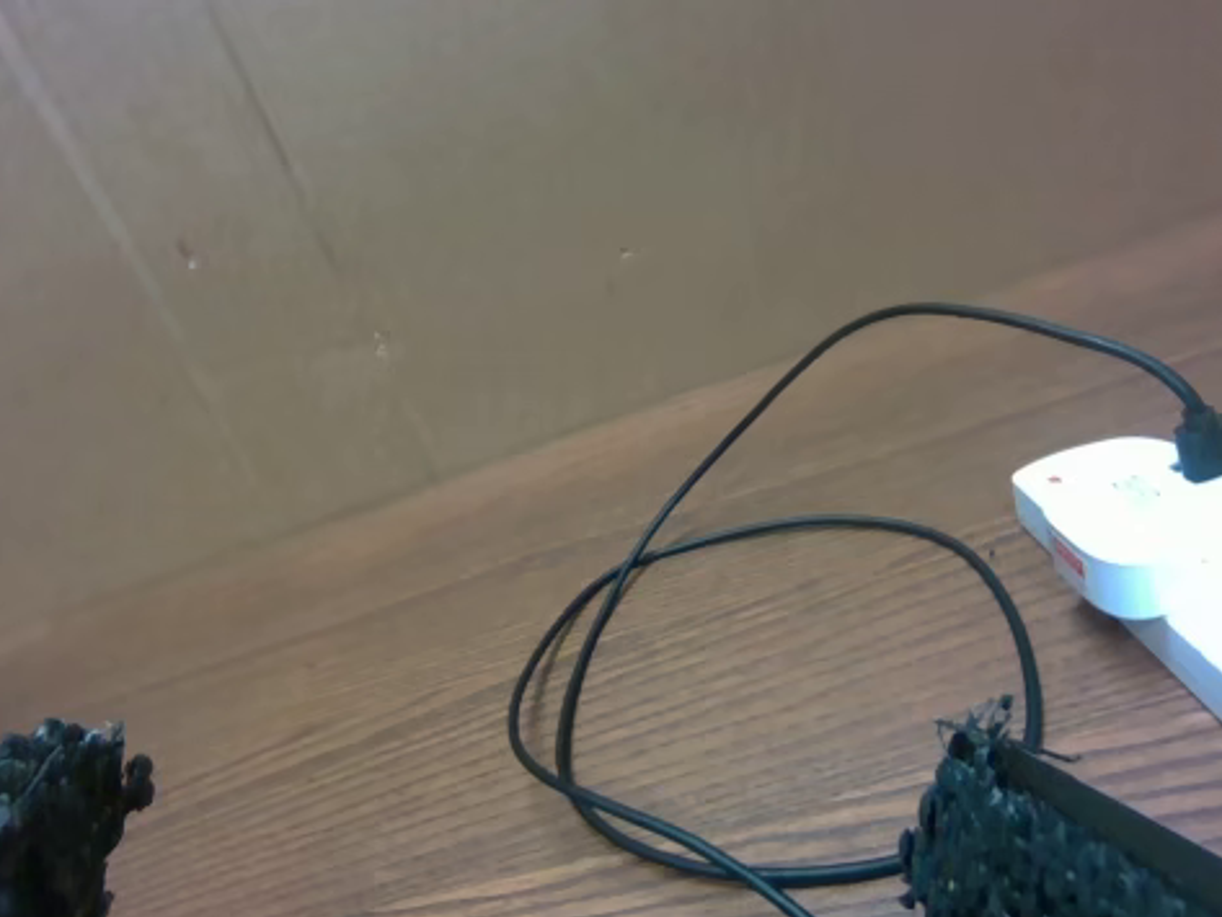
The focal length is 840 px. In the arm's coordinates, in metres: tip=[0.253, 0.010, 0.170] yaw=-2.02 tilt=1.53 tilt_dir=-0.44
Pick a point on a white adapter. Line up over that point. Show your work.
White adapter: at (1202, 559)
Going straight down, the gripper lands: below the image
Gap right in the image ≈ 0.165 m
Gap up in the image ≈ 0.146 m
Image right, in the arm's axes = (cos(yaw), sin(yaw)) = (cos(-2.02), sin(-2.02)) = (-0.434, -0.901)
Image up, in the arm's axes = (-sin(yaw), cos(yaw)) = (0.901, -0.434)
Move = gap right × image right + gap up × image up = 0.165 × (-0.434, -0.901) + 0.146 × (0.901, -0.434) = (0.060, -0.212) m
New position = tip + move = (0.253, 0.010) + (0.060, -0.212) = (0.313, -0.202) m
Length of the move = √(0.060² + (-0.212)²) = 0.220 m
Lined up already (within 0.02 m)? 0.220 ≥ 0.02, so no
